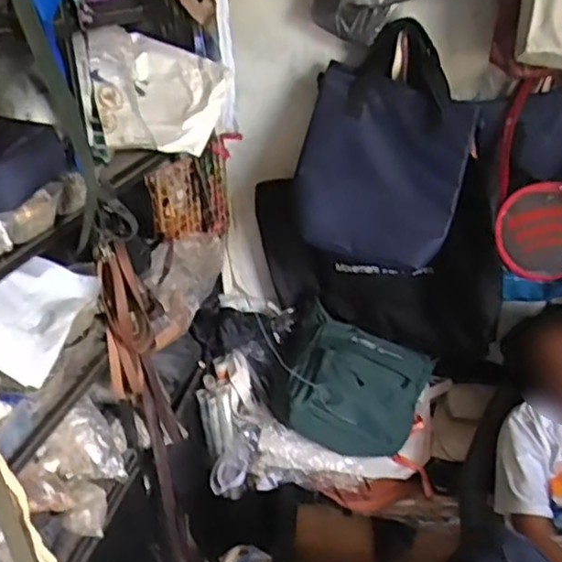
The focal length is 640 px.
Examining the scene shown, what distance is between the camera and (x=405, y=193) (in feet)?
4.39

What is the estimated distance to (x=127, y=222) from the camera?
1.04m

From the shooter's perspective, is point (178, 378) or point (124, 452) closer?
point (124, 452)

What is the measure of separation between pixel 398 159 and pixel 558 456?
0.73m

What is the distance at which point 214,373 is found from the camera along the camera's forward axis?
157.1 centimetres

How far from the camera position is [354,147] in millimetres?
1356

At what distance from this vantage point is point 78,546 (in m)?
1.08

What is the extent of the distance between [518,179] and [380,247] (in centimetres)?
32.8

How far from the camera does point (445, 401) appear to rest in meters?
1.65

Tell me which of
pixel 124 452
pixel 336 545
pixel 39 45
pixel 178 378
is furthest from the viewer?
pixel 336 545

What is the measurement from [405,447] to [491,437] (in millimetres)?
217

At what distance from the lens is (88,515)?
3.604 feet

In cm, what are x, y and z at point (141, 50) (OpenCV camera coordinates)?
(-25.0, -41.5, 119.5)

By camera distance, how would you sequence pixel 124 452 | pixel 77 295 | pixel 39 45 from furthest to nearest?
1. pixel 124 452
2. pixel 77 295
3. pixel 39 45

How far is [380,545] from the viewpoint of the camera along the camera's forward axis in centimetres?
161.6

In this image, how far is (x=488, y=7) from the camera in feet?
3.95

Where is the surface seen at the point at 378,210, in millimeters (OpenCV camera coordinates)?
(213, -151, 1378)

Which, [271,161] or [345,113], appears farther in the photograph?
[271,161]

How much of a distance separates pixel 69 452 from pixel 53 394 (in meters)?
0.23

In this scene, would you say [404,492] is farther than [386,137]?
Yes

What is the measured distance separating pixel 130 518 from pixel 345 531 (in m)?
0.54

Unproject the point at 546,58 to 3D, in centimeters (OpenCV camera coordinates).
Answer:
(47.5, -39.7, 112.3)

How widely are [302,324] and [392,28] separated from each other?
71.1cm
